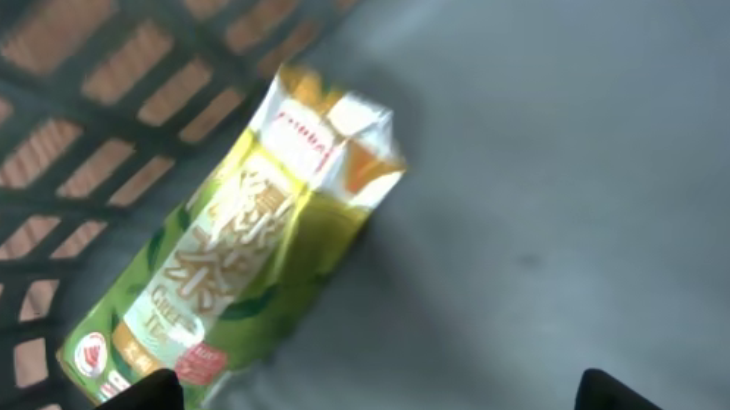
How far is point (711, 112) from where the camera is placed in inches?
7.20

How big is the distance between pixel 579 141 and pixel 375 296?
0.10 meters

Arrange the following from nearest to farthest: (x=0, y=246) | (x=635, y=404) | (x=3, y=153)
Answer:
(x=635, y=404) < (x=3, y=153) < (x=0, y=246)

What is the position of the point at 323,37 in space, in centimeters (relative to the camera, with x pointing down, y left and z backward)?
(-6.3, 1.5, -18.3)

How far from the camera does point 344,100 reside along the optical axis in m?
0.16

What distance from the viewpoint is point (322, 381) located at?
7.65 inches

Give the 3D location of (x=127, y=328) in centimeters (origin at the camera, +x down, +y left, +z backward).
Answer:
(3.9, 7.5, -14.8)

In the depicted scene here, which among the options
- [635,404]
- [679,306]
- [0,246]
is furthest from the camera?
[679,306]

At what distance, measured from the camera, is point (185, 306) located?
0.486ft

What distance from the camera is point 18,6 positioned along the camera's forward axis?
0.10m

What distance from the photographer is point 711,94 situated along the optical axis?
0.601 feet

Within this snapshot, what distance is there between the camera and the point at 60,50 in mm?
116

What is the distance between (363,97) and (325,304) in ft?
0.28

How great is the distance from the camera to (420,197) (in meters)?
0.19

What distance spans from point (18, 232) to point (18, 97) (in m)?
0.06

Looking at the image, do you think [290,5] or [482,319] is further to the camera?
[482,319]

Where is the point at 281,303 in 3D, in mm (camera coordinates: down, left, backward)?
(35, 29, -168)

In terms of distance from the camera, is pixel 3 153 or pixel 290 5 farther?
pixel 290 5

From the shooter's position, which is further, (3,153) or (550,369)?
(550,369)

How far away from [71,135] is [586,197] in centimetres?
17.9

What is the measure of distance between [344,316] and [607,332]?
10.4 cm

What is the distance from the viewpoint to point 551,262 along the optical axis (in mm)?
186

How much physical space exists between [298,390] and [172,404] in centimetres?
11.2
